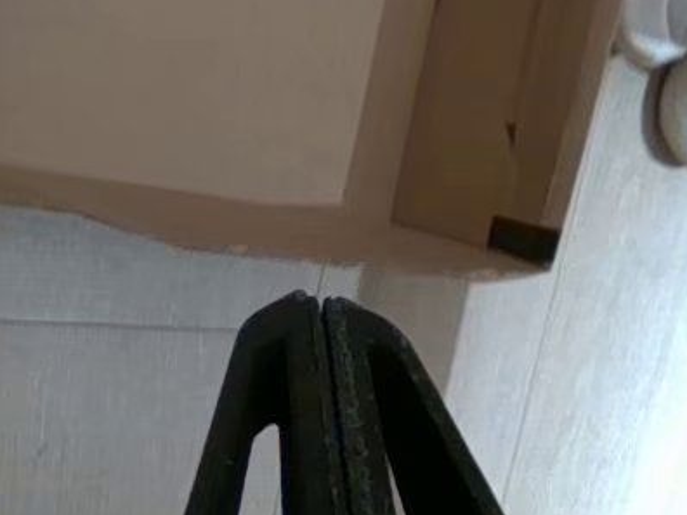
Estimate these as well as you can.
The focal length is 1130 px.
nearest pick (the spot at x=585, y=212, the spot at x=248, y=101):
The spot at x=248, y=101
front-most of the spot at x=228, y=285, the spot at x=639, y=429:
The spot at x=228, y=285
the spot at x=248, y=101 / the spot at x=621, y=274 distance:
33.4cm
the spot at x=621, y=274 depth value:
78.6cm
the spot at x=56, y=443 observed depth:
53.6cm
